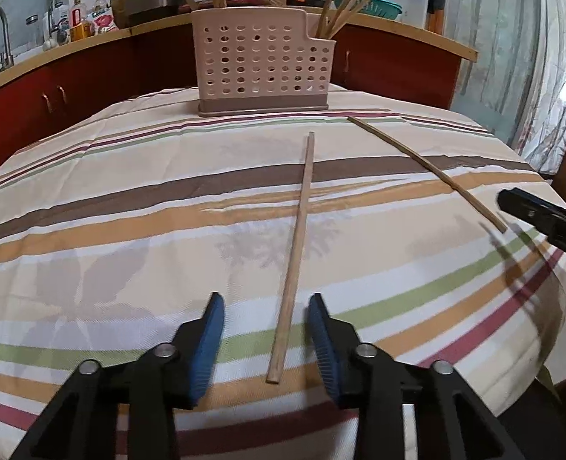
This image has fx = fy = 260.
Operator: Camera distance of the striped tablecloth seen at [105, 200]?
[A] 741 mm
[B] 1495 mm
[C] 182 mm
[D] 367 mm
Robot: [C] 182 mm
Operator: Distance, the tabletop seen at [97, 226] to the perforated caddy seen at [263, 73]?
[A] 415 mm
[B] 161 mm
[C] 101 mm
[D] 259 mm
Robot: [D] 259 mm
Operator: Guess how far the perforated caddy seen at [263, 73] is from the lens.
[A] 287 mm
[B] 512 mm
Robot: [A] 287 mm
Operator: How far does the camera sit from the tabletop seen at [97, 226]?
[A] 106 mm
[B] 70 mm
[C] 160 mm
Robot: [C] 160 mm
